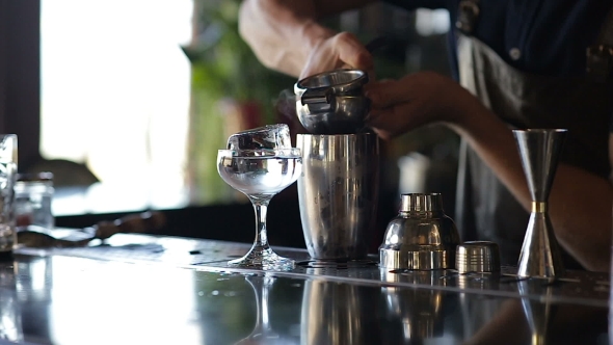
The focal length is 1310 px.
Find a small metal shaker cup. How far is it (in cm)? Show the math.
Position in the image: (338, 193)
Edge pixels: (337, 259), (340, 134)
Size in pixels = √((340 - 337)² + (259 - 134)²) = 125 px
Actual size ≈ 13.5 cm
Depth = focal length × actual size / size in pixels = 1310 × 13.5 / 125 = 141.5 cm
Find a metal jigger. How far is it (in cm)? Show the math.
Position in the image: (539, 191)
Edge pixels: (539, 129), (540, 276)
Size in pixels = √((540 - 539)² + (276 - 129)²) = 147 px
Actual size ≈ 14.6 cm
Depth = focal length × actual size / size in pixels = 1310 × 14.6 / 147 = 130.1 cm
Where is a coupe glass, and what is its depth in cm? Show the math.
Position in the image: (260, 191)
Edge pixels: (258, 150), (264, 269)
Size in pixels = √((264 - 258)² + (269 - 150)²) = 119 px
Actual size ≈ 12.5 cm
Depth = focal length × actual size / size in pixels = 1310 × 12.5 / 119 = 137.6 cm
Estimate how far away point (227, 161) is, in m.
1.361
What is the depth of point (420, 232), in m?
1.336
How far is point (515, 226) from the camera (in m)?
1.883
